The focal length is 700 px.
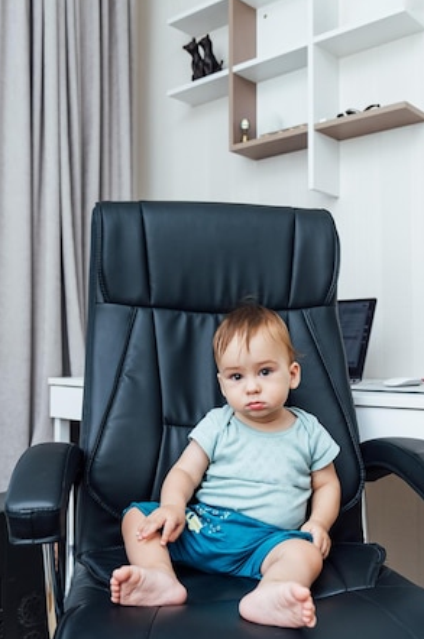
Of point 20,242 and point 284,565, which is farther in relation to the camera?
point 20,242

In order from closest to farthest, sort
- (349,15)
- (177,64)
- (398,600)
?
(398,600)
(349,15)
(177,64)

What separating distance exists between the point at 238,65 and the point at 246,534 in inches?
62.6

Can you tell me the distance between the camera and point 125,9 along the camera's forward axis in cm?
258

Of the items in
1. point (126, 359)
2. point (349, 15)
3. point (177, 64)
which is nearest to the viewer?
point (126, 359)

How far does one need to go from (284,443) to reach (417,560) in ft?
2.62

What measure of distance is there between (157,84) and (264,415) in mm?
1860

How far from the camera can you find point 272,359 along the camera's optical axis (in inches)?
47.0

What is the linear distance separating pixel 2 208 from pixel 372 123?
1125 millimetres

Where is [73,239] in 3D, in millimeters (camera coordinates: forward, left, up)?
(2315, 460, 265)

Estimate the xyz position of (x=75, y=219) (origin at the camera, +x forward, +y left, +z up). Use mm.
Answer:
(2370, 460, 340)

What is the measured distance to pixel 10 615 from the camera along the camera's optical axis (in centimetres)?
168

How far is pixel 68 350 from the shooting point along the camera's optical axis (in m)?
2.30

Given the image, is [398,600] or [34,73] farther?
[34,73]

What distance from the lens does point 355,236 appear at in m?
2.06

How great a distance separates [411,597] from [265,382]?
42 cm

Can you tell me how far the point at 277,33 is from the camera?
229cm

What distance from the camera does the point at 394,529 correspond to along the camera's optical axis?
182 centimetres

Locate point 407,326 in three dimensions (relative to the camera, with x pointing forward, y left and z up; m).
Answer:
(1.93, -0.54, -0.02)

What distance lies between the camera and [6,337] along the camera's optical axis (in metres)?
2.12

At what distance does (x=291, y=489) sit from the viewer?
3.84ft

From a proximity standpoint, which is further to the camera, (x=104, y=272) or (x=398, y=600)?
(x=104, y=272)

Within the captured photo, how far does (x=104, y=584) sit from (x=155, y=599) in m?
0.14
